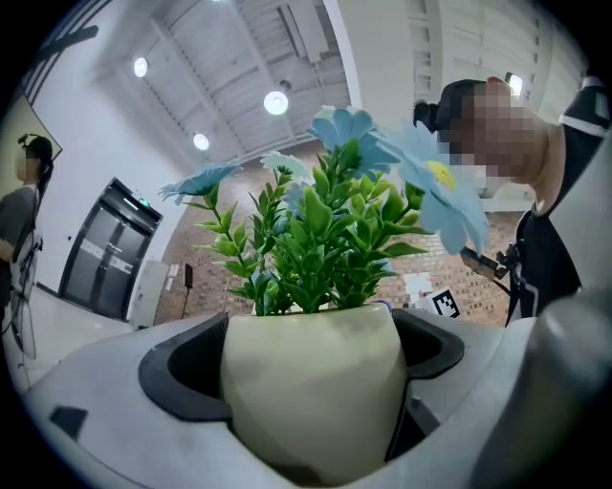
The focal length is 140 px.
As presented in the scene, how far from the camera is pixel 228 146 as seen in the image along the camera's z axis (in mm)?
4235

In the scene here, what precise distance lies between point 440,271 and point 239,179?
472.3 centimetres

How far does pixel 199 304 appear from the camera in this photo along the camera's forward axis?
2.025 meters

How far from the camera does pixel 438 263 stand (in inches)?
53.26

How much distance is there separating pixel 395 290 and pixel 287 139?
4.724 metres

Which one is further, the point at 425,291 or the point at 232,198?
the point at 232,198

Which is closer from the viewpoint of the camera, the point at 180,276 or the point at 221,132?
the point at 180,276

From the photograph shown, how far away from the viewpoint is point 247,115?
3361 millimetres

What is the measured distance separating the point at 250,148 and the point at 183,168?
2.523 meters

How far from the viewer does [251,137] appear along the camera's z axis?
158.49 inches

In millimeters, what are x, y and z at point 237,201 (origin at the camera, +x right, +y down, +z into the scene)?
(-1674, -961, 3072)

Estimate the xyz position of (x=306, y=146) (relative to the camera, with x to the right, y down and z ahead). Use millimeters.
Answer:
(-102, -2633, 3538)

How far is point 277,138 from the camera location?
411.4cm

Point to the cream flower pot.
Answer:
(311,395)

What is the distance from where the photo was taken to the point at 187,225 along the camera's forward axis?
342.0 centimetres

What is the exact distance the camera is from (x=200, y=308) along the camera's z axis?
1968 mm

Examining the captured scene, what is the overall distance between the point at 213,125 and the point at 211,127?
10.6cm

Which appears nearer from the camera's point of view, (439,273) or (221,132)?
(439,273)
